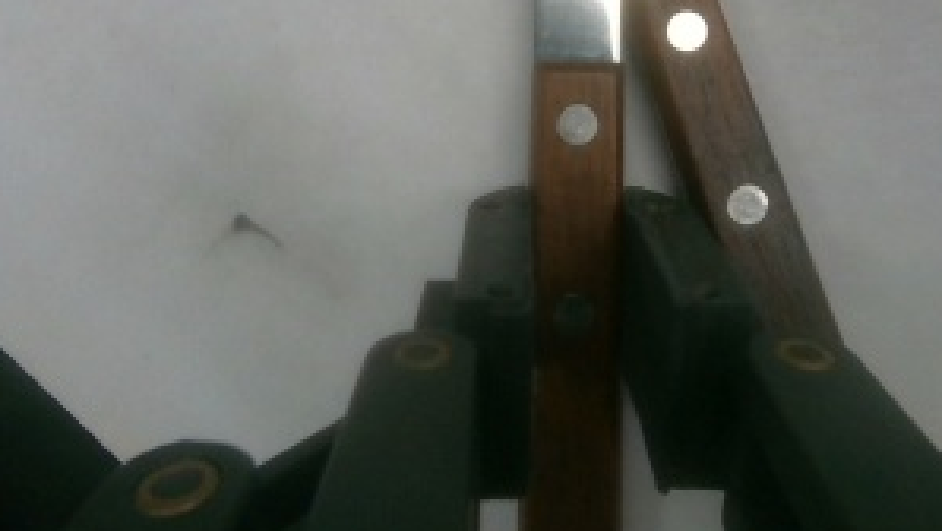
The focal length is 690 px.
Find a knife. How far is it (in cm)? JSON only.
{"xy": [573, 500], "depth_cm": 8.6}
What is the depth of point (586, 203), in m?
0.09
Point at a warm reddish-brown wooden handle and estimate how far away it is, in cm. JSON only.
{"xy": [703, 93], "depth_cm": 10.1}
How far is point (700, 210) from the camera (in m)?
0.10
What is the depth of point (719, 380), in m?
0.07
